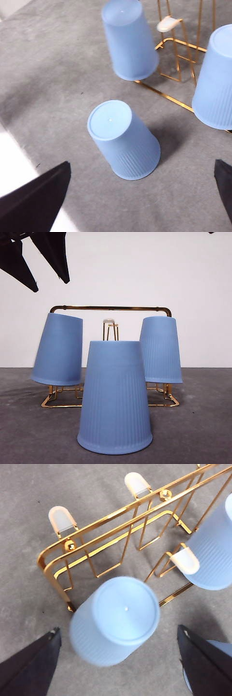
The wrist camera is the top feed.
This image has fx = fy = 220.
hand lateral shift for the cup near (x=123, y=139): Left 2.2 cm.
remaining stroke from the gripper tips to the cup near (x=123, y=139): 11.5 cm.
